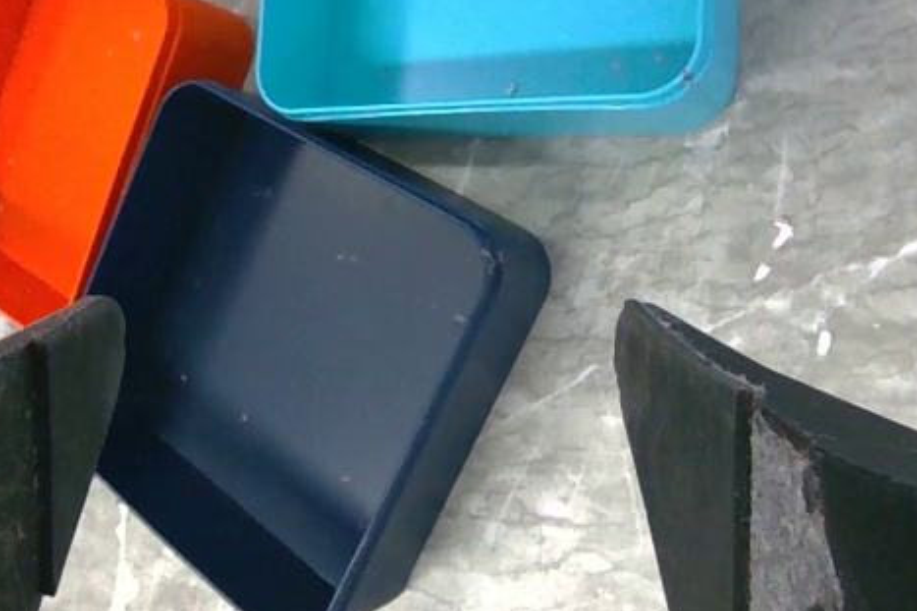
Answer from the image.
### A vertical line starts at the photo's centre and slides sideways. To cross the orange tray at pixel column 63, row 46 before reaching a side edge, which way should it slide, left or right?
Left

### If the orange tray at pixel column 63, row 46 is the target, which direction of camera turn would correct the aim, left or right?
Left

